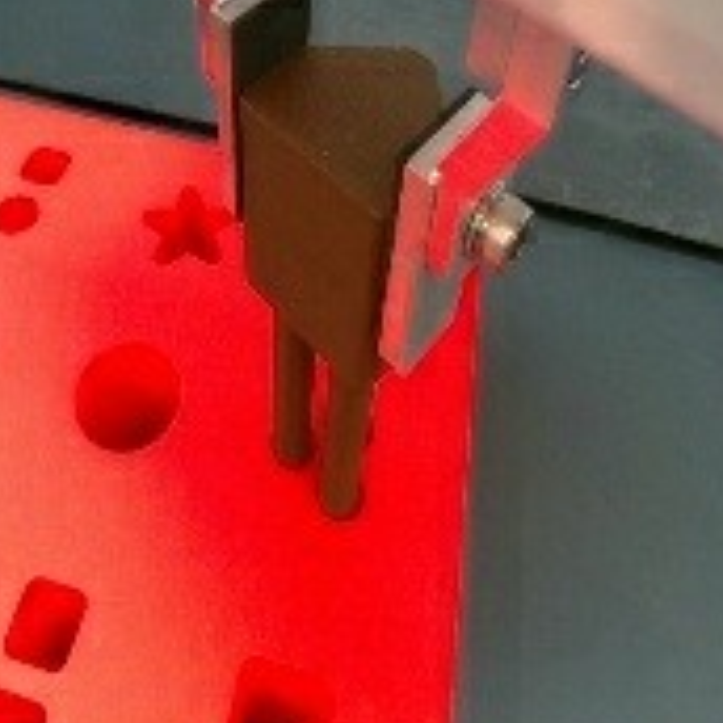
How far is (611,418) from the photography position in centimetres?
29.9

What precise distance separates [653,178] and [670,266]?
0.035 meters

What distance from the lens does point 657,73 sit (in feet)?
0.225

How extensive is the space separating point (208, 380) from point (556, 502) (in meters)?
0.145

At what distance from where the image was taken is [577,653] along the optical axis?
24.0 centimetres

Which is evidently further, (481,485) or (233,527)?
(481,485)

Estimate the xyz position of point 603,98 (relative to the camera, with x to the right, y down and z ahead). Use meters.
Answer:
(0.121, -0.100, 0.349)

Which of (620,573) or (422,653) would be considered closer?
(422,653)

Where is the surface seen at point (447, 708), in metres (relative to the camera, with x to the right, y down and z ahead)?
(0.022, 0.069, 0.175)

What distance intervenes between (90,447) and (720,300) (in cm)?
30.6

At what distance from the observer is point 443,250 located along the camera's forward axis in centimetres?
10.9

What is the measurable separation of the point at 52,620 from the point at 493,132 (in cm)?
16.0

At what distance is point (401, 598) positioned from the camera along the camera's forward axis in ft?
0.618

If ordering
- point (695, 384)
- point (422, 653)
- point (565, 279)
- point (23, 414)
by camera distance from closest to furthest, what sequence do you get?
1. point (422, 653)
2. point (23, 414)
3. point (695, 384)
4. point (565, 279)

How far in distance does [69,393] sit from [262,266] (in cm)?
10.0

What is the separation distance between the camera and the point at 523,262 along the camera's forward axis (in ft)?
1.134

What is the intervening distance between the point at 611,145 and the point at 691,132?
0.037 metres

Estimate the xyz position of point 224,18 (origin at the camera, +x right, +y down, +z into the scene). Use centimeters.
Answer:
(-2.6, -4.8, 12.3)

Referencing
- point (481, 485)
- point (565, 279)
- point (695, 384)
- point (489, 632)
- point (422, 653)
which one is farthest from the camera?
point (565, 279)

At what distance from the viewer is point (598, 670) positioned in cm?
23.9

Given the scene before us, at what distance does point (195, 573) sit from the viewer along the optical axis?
0.183 meters

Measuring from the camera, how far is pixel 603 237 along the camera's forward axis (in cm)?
36.5

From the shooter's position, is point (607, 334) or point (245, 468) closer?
point (245, 468)
